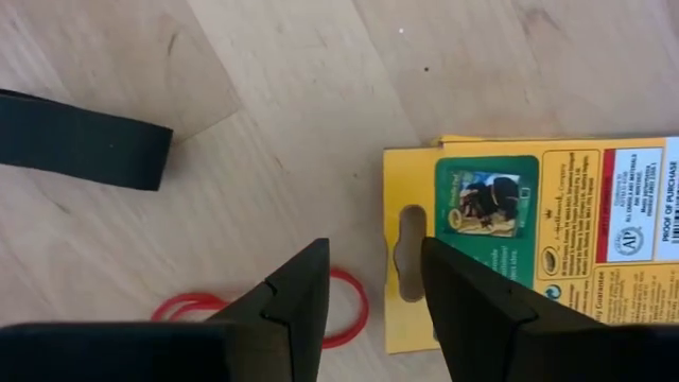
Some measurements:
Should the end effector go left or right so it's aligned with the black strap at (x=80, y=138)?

left

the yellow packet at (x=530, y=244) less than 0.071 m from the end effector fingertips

yes

